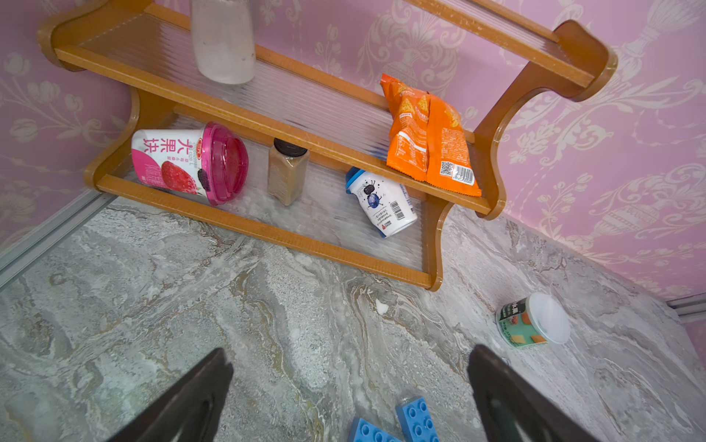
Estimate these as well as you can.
The blue brick at (413,413) is where the rack at (121,39) has to end up. Which way does it move, left or right?
Answer:
Right.
Vertical direction only, in the image: which way is the blue brick at (413,413) from the rack at (121,39), up or down?
Answer:
Down.
